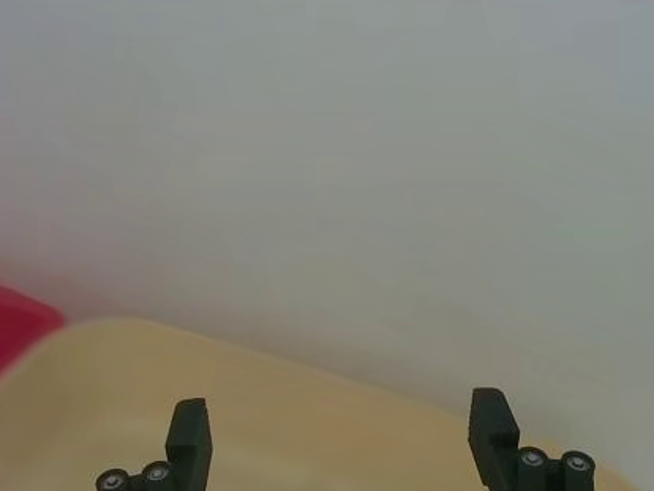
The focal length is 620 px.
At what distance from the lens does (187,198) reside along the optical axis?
37.7cm

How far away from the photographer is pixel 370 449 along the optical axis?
1.194ft

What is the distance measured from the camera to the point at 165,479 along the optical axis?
140 millimetres

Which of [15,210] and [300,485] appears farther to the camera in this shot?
[15,210]

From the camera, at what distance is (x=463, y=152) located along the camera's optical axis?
30.1 centimetres

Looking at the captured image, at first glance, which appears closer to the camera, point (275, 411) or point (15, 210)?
point (275, 411)

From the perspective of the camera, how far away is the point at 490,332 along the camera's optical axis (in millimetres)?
349

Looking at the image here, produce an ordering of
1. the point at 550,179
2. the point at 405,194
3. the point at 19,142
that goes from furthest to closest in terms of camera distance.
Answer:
the point at 19,142 → the point at 405,194 → the point at 550,179

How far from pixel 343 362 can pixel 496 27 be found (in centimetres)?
22.1

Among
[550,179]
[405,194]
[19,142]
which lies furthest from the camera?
[19,142]

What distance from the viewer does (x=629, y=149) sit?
272 millimetres

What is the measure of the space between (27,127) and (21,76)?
1.23 inches

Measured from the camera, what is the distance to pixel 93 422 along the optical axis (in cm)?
37.1

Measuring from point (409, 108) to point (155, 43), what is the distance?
0.141 metres

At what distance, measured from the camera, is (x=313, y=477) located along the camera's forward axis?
1.217 ft

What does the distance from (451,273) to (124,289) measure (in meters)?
0.225

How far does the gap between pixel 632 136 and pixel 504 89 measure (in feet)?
0.190

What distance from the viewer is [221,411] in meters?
0.375

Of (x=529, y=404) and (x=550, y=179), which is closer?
(x=550, y=179)

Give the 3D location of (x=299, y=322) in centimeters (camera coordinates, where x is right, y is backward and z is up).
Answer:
(-1.8, -39.6, -5.0)

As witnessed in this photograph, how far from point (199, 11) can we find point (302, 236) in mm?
131

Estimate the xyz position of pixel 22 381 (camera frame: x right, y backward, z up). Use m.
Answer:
(-0.157, -0.314, -0.070)

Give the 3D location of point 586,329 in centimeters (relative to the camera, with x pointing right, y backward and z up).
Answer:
(13.7, -32.6, -4.4)
